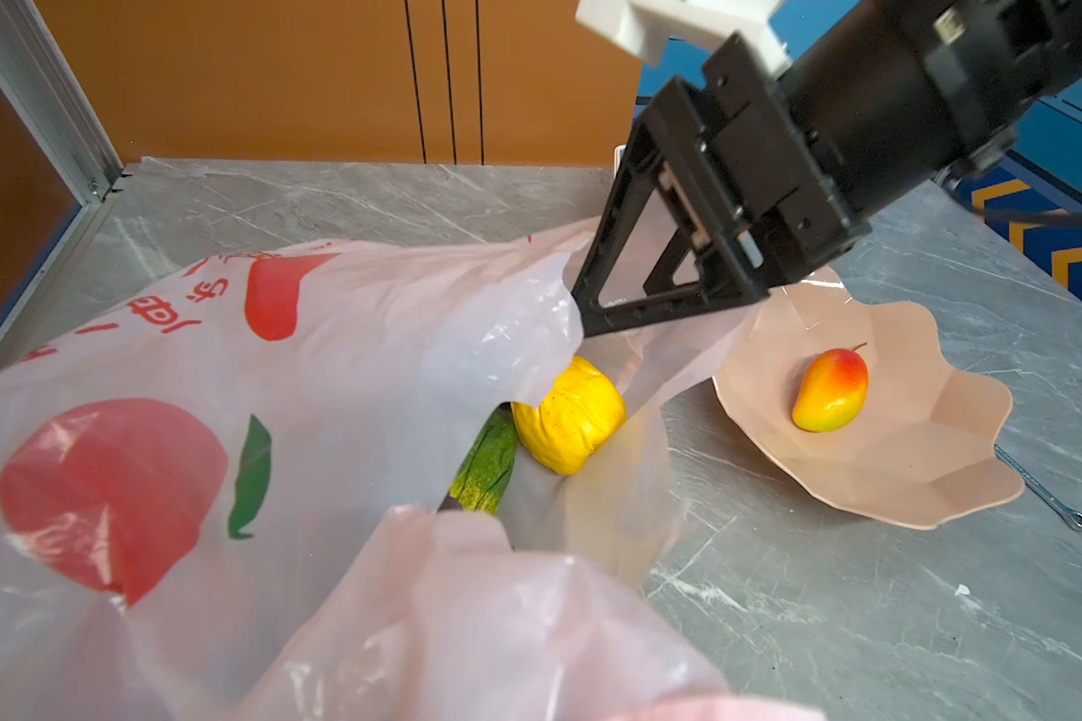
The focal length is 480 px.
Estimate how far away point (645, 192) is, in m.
0.17
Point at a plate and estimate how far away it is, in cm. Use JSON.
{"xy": [964, 443], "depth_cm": 39.5}
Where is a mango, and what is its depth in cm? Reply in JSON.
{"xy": [831, 389], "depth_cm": 40.9}
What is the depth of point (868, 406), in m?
0.44
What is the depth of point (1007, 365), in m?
0.54
